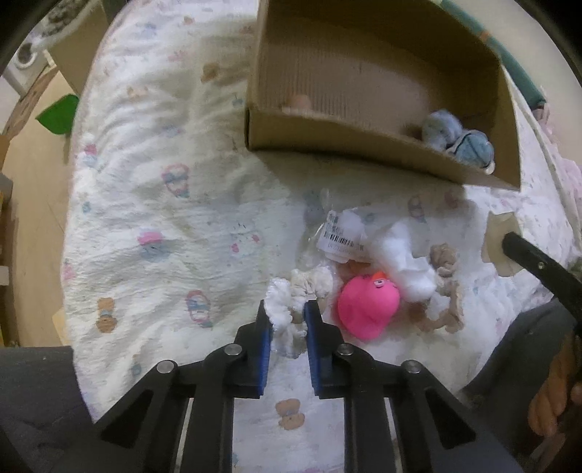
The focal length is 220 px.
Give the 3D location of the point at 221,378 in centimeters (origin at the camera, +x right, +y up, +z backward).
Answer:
(-2.2, -4.3, -6.3)

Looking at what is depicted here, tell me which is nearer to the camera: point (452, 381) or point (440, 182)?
point (452, 381)

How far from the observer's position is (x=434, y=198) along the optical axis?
0.198m

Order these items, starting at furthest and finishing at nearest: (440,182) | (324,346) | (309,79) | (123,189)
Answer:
(440,182) > (309,79) > (123,189) > (324,346)

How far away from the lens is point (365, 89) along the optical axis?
180mm

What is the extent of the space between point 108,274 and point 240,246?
10.7 centimetres

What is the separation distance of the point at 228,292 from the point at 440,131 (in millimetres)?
252

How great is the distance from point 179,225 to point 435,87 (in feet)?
1.107

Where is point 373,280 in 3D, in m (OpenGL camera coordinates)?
(0.056, -0.022, -0.141)

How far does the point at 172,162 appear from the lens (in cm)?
14.3

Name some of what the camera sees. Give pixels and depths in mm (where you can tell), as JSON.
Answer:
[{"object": "beige scrunchie", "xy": [446, 287], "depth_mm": 134}, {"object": "labelled plastic bag", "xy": [342, 233], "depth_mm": 158}, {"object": "white fluffy scrunchie", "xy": [282, 313], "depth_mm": 110}, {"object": "pink soft toy", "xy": [367, 307], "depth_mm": 137}, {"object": "green bin", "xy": [58, 113]}]

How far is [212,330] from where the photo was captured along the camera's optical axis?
0.146 meters

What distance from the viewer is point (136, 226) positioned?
0.137m

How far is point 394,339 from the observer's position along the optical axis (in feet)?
0.521

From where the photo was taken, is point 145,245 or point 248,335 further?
point 145,245

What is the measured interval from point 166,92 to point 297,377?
0.277 m

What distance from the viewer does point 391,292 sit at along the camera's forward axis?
5.20 inches

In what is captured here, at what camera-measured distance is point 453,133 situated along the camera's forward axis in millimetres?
167
